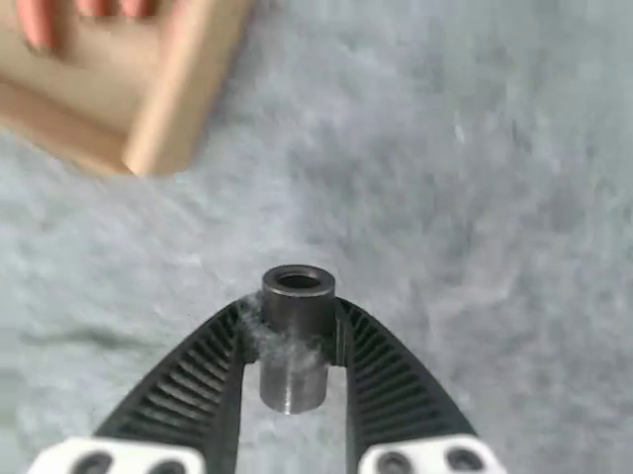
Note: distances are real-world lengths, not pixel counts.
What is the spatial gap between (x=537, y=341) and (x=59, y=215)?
0.175 metres

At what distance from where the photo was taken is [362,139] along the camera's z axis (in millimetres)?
151

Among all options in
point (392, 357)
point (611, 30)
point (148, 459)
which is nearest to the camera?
point (148, 459)

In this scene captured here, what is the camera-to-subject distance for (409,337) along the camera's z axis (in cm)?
16.1

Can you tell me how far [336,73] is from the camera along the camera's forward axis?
5.84 inches

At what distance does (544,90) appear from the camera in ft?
0.484

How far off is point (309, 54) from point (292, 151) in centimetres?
3.2

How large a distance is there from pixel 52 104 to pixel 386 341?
0.439 feet

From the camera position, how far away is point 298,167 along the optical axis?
154 mm

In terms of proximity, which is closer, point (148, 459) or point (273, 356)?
point (148, 459)

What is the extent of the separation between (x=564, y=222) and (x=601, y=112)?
38 millimetres

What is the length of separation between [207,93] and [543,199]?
0.117 meters

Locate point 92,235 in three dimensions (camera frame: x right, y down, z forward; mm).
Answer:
(-83, -1, 159)

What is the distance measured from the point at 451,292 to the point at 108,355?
12.7 cm

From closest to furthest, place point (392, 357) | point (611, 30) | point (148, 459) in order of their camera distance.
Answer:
point (148, 459) → point (392, 357) → point (611, 30)

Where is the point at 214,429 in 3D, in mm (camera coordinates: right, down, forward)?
(-21, 36, 83)

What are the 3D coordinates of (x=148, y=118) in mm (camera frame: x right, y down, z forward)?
(-46, -31, 116)

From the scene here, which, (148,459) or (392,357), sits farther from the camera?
(392,357)

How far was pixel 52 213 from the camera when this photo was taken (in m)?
0.158

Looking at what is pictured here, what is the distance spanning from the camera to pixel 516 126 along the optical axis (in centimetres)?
14.9

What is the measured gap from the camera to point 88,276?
0.527ft

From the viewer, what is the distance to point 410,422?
84 mm

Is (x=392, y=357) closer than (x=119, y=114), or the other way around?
(x=392, y=357)
